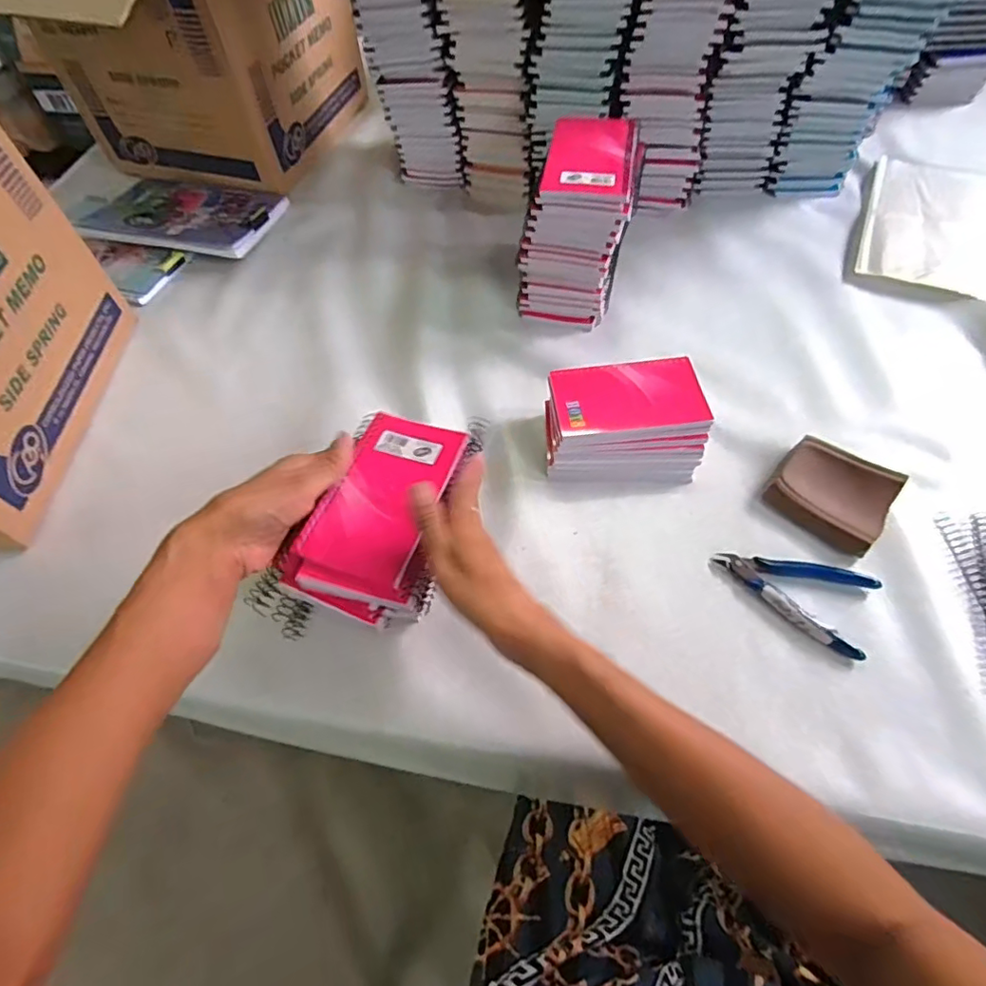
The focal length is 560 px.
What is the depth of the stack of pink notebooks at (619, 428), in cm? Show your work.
Edge pixels: (544, 419), (713, 419)
True size across the line of sight ≈ 15.4 cm
Size in pixels = 713 - 544 = 169 px
Distance from the camera = focal length × true size / size in pixels = 560 × 15.4 / 169 = 51.0 cm
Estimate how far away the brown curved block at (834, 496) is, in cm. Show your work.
Edge pixels: (773, 470), (885, 525)
True size across the line of sight ≈ 10.4 cm
Size in pixels = √((885 - 773)² + (525 - 470)²) = 125 px
Distance from the camera = focal length × true size / size in pixels = 560 × 10.4 / 125 = 46.6 cm
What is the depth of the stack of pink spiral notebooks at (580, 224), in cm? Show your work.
Edge pixels: (606, 118), (550, 322)
True size across the line of sight ≈ 22.5 cm
Size in pixels = √((606 - 550)² + (322 - 118)²) = 212 px
Distance from the camera = focal length × true size / size in pixels = 560 × 22.5 / 212 = 59.4 cm
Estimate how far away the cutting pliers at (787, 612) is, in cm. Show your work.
Edge pixels: (716, 554), (865, 590)
True size across the line of sight ≈ 11.9 cm
Size in pixels = √((865 - 716)² + (590 - 554)²) = 153 px
Distance from the camera = focal length × true size / size in pixels = 560 × 11.9 / 153 = 43.6 cm
